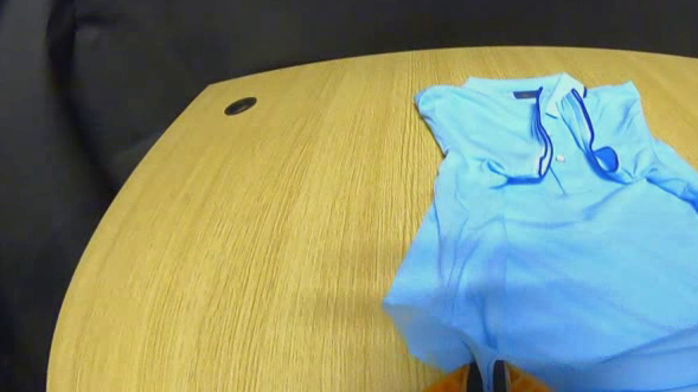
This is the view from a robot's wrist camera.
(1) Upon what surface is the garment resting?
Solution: The garment is resting on a light brown wood-grain tabletop.
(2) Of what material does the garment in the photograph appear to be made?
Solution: The garment appears to be made of soft fabric.
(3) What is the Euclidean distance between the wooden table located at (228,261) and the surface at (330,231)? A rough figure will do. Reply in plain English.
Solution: The wooden table located at (228,261) and the surface at (330,231) are 0.10 metres apart.
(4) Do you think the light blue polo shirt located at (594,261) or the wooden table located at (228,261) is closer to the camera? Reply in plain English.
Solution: Checking the light blue polo shirt located at (594,261) against the wooden table located at (228,261), the one with less depth is the light blue polo shirt.
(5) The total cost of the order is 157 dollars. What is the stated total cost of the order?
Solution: The stated total cost of the order is 157 dollars.
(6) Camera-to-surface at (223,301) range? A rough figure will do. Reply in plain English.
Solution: The camera is separated from the surface at (223,301) by 0.31 metres.
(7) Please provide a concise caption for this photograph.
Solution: Light blue polo shirt on a wooden table
